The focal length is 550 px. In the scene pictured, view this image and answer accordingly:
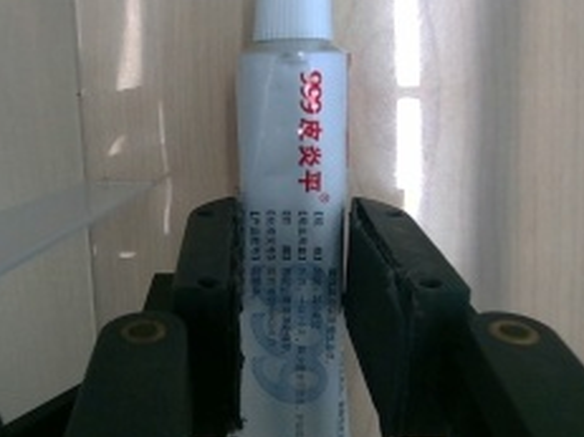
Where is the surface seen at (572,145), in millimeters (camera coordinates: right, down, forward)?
(61, -16, 126)

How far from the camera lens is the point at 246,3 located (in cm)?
11.8

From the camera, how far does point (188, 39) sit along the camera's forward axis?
11.9 cm

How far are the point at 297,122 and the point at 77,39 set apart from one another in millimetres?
62

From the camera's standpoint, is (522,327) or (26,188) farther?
(26,188)

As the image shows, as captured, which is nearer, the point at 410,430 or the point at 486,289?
the point at 410,430

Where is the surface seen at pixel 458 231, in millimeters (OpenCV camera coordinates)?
(37, 3, 128)

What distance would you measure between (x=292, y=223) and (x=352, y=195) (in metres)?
0.04

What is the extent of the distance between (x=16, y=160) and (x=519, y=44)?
0.12 m

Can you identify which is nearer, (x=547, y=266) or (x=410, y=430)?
(x=410, y=430)

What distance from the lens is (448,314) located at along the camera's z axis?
0.07 meters

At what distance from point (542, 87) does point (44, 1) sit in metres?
0.11

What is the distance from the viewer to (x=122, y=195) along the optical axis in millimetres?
125

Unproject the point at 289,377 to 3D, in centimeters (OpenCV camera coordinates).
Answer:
(-0.1, 2.7, 9.4)

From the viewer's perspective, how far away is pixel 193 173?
12.4 centimetres

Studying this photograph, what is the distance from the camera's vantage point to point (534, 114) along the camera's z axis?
12.4cm

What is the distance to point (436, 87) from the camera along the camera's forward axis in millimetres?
122

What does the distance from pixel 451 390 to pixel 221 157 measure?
0.07m

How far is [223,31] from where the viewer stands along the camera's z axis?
11.9cm

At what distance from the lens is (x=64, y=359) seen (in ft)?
0.43

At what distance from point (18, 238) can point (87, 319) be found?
0.03m
